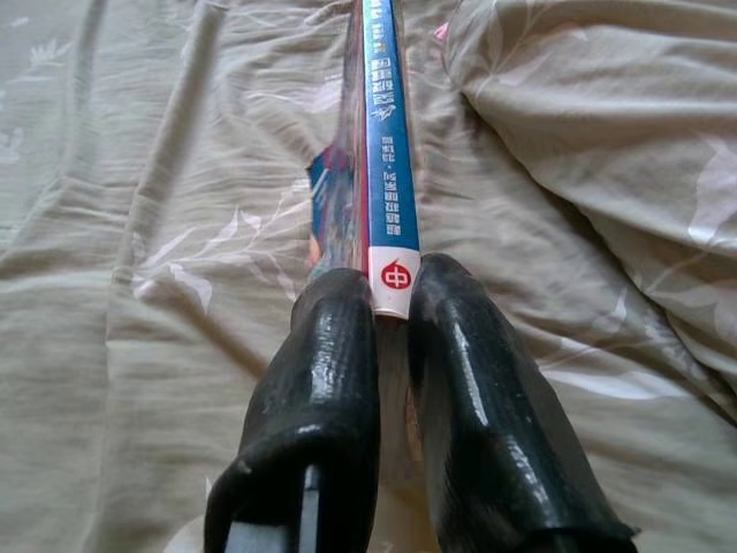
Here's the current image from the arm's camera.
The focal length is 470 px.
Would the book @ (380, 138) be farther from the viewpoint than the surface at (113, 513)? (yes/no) No
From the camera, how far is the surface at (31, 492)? 254 mm
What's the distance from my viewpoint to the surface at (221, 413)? 266 mm
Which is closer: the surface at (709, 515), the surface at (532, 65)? The surface at (709, 515)
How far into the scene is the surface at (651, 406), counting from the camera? 247 mm
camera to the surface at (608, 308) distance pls 275 mm
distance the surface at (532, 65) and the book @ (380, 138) 253 mm
